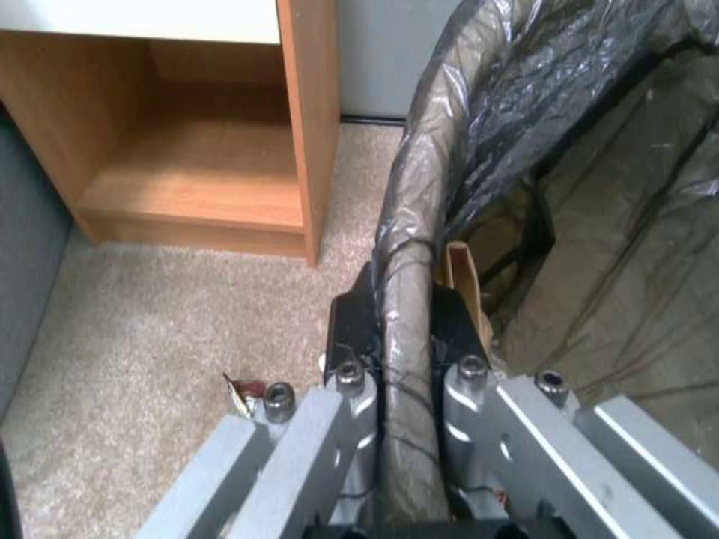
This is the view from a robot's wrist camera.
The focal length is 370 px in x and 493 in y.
Judge whether the tiny red wrapper lies more than 1 metre away from the camera.
Answer:
Nope.
From this vantage point, how far off is the point at <31, 40> (metres)? Number only.
Answer:
0.51
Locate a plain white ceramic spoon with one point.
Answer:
No plain white ceramic spoon visible.
Checking: how far is the point at <35, 254> from my camera right now (metres)? Number only.
Answer:
0.56
